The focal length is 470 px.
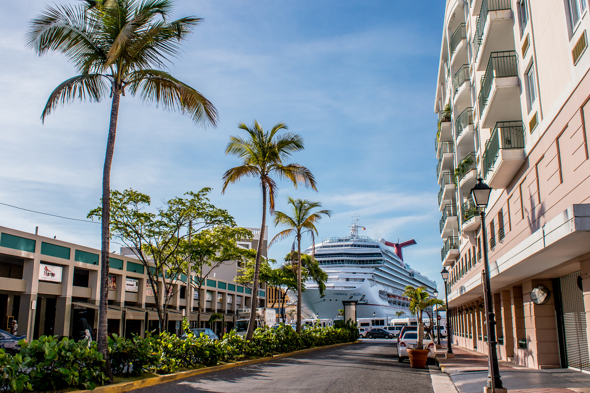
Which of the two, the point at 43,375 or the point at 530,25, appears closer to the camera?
the point at 43,375

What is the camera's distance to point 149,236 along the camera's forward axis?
27.0m

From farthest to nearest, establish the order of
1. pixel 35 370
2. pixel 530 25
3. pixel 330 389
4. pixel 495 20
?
pixel 495 20
pixel 530 25
pixel 330 389
pixel 35 370

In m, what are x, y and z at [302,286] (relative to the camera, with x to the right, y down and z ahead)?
(1.01, 11.86, 62.56)

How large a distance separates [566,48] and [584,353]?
8.09 meters

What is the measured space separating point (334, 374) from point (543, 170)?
8089 millimetres

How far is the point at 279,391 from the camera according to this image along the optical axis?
33.7 ft

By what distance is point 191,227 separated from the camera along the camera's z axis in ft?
93.0

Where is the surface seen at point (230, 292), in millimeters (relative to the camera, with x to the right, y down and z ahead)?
(-7202, 10635, 52406)

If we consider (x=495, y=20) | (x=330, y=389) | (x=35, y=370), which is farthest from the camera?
(x=495, y=20)

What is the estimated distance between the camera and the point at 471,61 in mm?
23859

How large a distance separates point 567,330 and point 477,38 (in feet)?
39.3

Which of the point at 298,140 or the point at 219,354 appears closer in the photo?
the point at 219,354

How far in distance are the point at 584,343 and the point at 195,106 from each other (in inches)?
483

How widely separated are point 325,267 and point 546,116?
67.2 meters

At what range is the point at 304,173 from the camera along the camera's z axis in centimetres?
2334

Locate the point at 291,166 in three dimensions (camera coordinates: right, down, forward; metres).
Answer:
(-0.16, -1.47, 22.98)

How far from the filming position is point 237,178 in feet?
69.9

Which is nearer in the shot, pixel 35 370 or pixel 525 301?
pixel 35 370

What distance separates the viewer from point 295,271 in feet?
156

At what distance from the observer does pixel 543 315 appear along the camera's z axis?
14.9 metres

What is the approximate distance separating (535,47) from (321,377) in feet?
36.0

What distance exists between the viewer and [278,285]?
5425 centimetres
